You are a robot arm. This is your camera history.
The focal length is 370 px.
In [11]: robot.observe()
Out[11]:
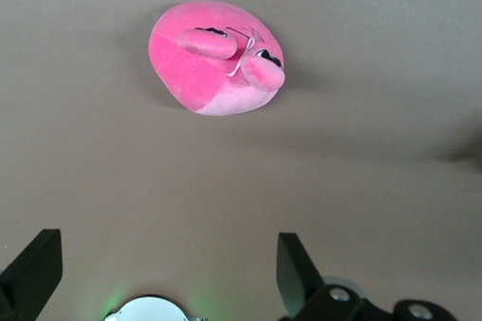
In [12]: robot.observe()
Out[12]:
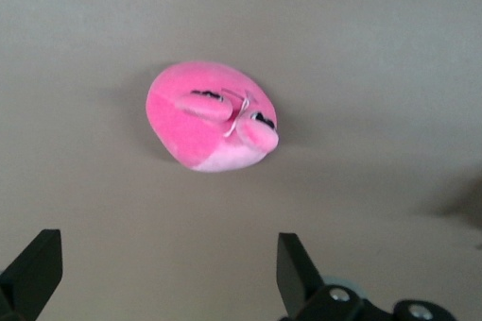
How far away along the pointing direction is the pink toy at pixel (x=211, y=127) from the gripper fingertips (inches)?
Still 10.8 inches.
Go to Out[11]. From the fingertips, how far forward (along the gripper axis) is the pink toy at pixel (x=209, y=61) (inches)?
Around 10.4 inches forward.
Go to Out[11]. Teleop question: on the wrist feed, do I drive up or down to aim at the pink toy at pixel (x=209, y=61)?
Up, in its own frame.
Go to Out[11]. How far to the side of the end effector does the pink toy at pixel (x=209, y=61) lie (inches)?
Close to 1.1 inches right.
